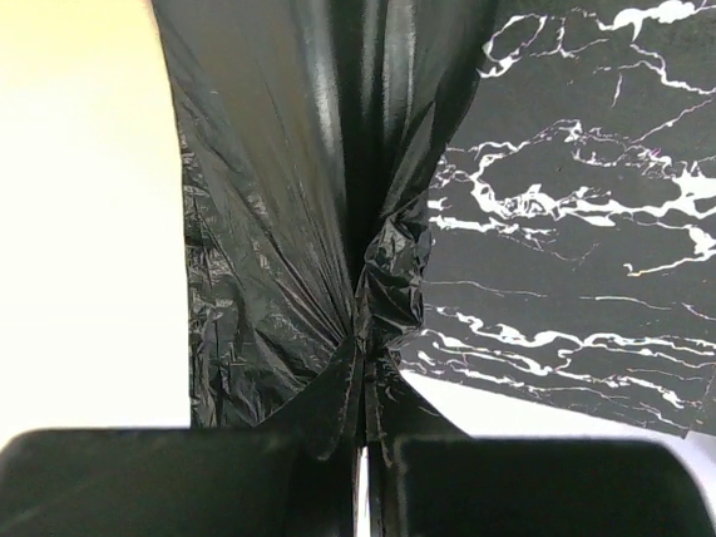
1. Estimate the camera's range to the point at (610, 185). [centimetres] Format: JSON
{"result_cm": 26.6}
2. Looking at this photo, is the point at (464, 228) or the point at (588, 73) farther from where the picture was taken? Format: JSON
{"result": "point at (464, 228)"}
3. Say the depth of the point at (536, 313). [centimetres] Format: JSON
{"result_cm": 36.6}
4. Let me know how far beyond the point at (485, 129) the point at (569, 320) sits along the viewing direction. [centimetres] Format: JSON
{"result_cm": 8.1}
